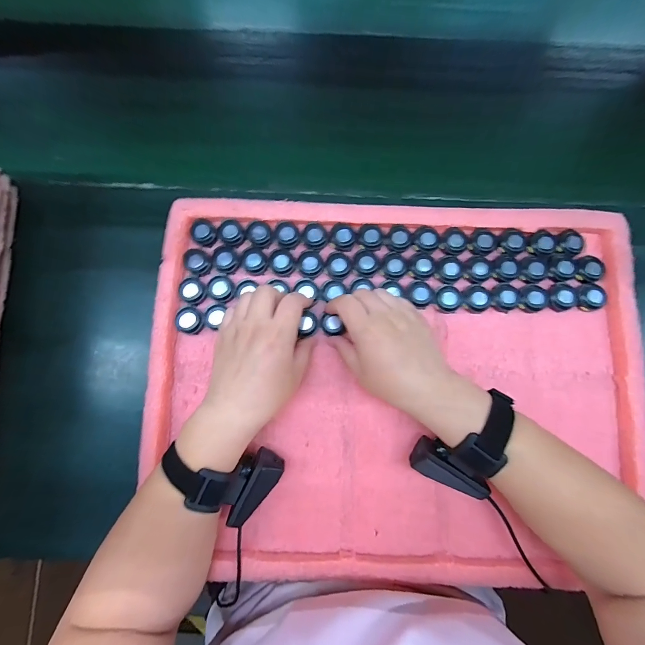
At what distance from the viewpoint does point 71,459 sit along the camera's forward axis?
440 millimetres

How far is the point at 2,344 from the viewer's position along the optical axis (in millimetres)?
365

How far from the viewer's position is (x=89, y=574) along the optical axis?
271 millimetres

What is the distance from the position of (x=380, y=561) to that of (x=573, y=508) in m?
0.176

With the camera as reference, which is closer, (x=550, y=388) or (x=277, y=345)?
(x=277, y=345)

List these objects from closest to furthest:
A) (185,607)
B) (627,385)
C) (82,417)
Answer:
(185,607) < (627,385) < (82,417)

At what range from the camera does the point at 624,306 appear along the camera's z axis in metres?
0.358

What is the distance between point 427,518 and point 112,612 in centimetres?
28.0

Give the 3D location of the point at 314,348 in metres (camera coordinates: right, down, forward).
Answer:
(-0.009, 0.029, 0.362)

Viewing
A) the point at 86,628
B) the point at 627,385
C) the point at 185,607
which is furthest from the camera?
the point at 627,385

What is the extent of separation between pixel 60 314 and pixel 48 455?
0.177m

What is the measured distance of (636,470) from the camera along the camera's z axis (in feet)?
1.082

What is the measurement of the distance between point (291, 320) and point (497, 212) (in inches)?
11.00

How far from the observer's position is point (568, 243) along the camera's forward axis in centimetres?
36.6

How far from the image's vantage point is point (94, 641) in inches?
10.01

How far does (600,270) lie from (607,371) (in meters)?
0.107

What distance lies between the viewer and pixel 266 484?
305mm

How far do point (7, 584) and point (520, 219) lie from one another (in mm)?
894

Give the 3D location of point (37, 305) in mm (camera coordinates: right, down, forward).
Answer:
(-333, -20, 389)

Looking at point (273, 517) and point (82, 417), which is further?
point (82, 417)

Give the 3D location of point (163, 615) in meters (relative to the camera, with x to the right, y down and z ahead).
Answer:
(-0.131, 0.242, 0.275)

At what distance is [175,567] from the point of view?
0.276 metres

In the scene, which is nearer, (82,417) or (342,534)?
(342,534)
